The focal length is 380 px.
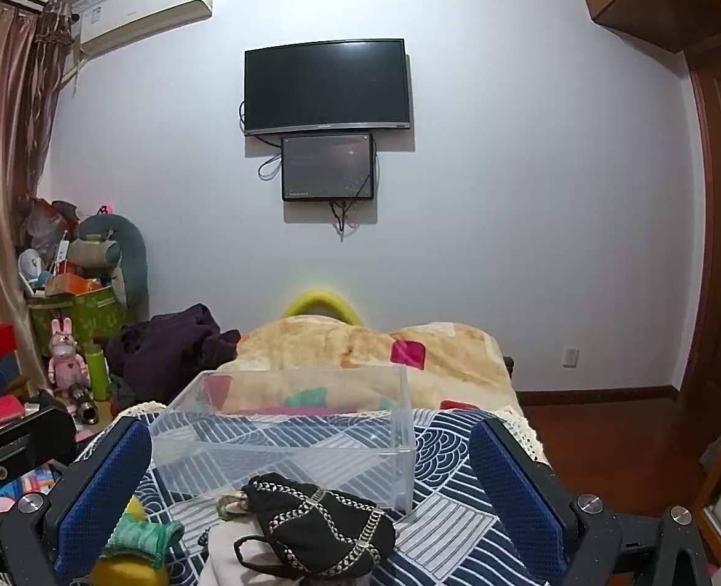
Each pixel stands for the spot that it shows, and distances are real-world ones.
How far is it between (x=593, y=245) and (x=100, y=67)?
2.843 meters

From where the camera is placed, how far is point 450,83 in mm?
1521

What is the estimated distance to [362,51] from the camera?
1.449 m

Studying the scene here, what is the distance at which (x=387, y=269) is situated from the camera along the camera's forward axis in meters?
1.705

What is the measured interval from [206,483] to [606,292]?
6.448ft

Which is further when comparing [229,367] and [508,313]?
[508,313]

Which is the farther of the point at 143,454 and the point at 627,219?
the point at 627,219

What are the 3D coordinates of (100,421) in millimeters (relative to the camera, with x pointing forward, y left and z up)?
(832, 714, -354)

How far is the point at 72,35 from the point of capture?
1459 millimetres

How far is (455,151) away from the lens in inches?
62.33

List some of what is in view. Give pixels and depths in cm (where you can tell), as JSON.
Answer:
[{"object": "TV", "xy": [326, 85], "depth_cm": 148.9}, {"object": "white cloth", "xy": [233, 580], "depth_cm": 18.8}, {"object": "black chain-trimmed pouch", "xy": [319, 525]}, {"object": "clear bin", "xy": [288, 433]}, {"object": "blue patterned cover", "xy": [448, 574], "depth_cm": 22.4}]

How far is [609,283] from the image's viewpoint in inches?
64.82

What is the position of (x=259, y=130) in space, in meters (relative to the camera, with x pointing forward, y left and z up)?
(1.544, 0.425, 0.730)

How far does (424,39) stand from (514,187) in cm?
80.3

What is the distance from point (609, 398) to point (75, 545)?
2.313m

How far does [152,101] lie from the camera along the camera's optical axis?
1591mm

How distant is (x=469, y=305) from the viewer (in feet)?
5.631

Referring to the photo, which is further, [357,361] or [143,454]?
[357,361]
